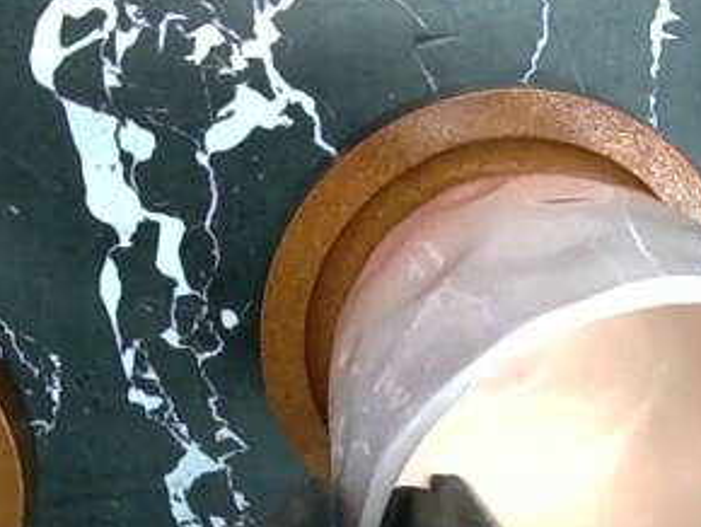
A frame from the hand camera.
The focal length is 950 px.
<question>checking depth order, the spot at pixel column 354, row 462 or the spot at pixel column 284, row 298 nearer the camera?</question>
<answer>the spot at pixel column 354, row 462</answer>
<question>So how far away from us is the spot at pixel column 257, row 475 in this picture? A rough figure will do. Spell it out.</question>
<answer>twenty-three centimetres</answer>
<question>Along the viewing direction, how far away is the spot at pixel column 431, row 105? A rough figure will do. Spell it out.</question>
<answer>twenty centimetres</answer>
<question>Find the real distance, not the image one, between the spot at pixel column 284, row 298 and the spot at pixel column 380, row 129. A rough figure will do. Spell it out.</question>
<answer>four centimetres</answer>
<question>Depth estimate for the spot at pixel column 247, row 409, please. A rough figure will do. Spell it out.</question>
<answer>twenty-three centimetres</answer>
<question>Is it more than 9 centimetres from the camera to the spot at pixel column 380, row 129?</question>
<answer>yes</answer>
